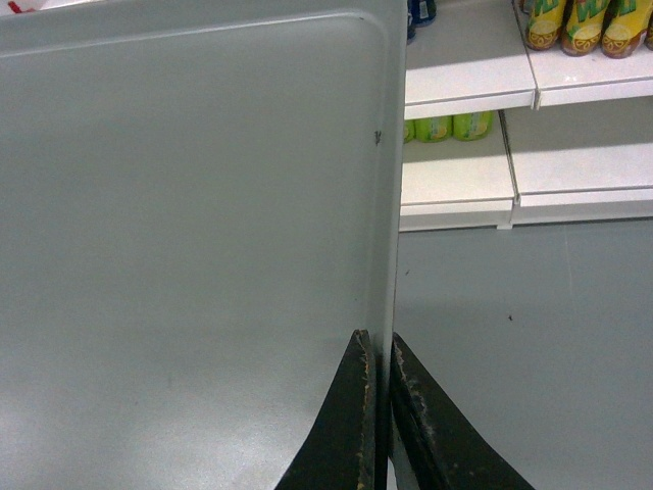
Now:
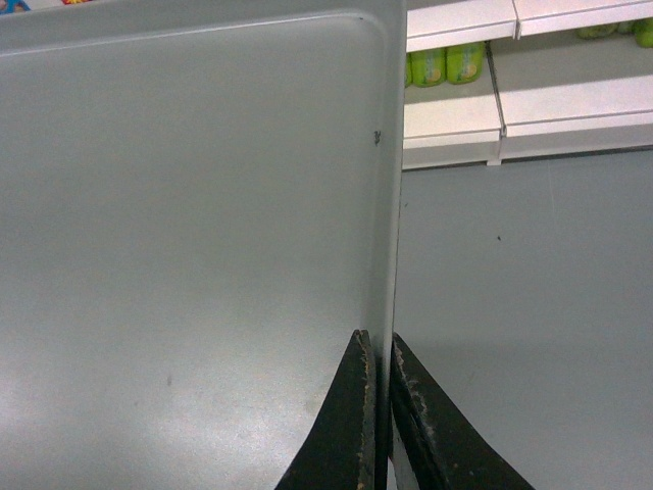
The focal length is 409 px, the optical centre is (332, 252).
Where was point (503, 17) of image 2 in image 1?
[521, 86]
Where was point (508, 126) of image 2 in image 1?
[522, 195]
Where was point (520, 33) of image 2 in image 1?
[540, 103]
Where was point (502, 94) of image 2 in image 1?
[515, 155]
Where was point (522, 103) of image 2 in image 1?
[539, 173]
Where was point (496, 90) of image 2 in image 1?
[508, 150]
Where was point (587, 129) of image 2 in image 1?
[611, 201]
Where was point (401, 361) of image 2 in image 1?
on the gripper
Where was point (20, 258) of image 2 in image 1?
out of view
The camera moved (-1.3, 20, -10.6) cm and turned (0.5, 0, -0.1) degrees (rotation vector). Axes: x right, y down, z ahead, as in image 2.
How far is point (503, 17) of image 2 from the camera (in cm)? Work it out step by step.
In image 1: (521, 86)
Lens distortion: small
Without the rotation = (521, 86) rotated by (-0.5, 0, 0.1) degrees = (521, 90)
Parallax in y = 90 - 17 = 73 px
Pixels from centre = 90 - 252 = -162 px
Depth = (focal length × move down - pixels from centre × move ahead) / parallax = (409 × 20 - (-162) × (-10.6)) / 73 = (8180 - 1717.2) / 73 = 6462.8 / 73 = 88.5 cm
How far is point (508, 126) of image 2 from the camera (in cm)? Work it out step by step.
In image 1: (522, 195)
Lens distortion: small
Without the rotation = (522, 195) rotated by (-0.5, 0, 0.1) degrees = (522, 199)
Parallax in y = 199 - 126 = 73 px
Pixels from centre = 199 - 252 = -53 px
Depth = (focal length × move down - pixels from centre × move ahead) / parallax = (409 × 20 - (-53) × (-10.6)) / 73 = (8180 - 561.8) / 73 = 7618.2 / 73 = 104.4 cm
